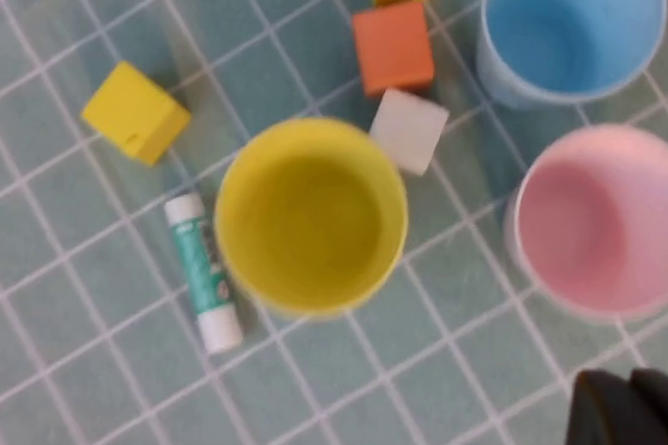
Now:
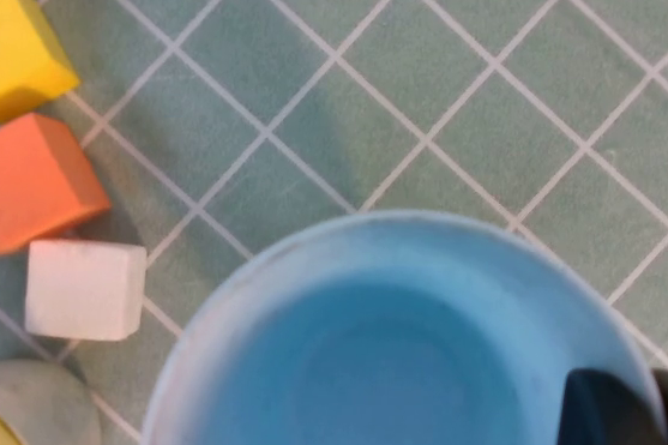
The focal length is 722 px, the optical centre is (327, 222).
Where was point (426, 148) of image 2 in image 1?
[666, 107]
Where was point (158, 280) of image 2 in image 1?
[445, 146]
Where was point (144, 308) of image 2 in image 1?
[429, 162]
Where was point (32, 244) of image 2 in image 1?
[388, 90]
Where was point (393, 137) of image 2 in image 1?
[645, 93]
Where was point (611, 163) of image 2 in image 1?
out of view
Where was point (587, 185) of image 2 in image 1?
out of view
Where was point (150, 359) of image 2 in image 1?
[422, 198]
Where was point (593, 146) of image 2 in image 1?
out of view
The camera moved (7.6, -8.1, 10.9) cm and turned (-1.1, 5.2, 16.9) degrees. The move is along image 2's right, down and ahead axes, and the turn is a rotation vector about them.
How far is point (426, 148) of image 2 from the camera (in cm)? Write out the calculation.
In image 1: (666, 107)
Lens distortion: small
Without the rotation = (666, 107) rotated by (1.1, -5.2, -16.9) degrees = (543, 16)
Shift in y = 16 - 148 = -132 px
Pixels from centre = 16 - 222 = -206 px
Depth = (focal length · move down - pixels from centre · move ahead) / shift = (722 · (-8.1) - (-206) · 10.9) / (-132) = (-5848.2 - (-2245.4)) / (-132) = -3602.8 / (-132) = 27.3 cm
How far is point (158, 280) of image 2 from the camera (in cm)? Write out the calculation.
In image 1: (445, 146)
Lens distortion: small
Without the rotation = (445, 146) rotated by (1.1, -5.2, -16.9) degrees = (351, 112)
Shift in x = 351 - 158 = 193 px
Pixels from centre = 351 - 327 = 24 px
Depth = (focal length · move right - pixels from centre · move ahead) / shift = (722 · 7.6 - 24 · 10.9) / 193 = (5487.2 - 261.6) / 193 = 5225.6 / 193 = 27.1 cm
